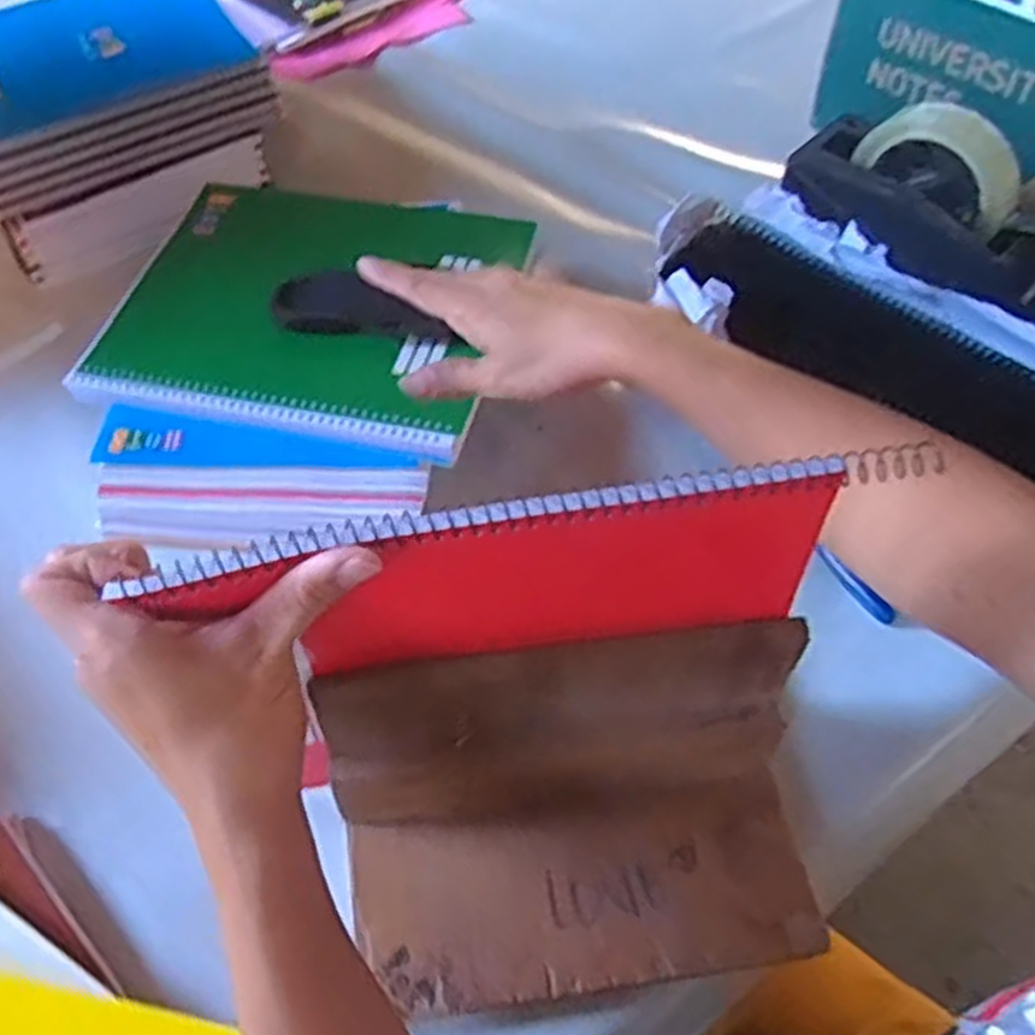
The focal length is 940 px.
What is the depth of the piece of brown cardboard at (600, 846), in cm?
41.0
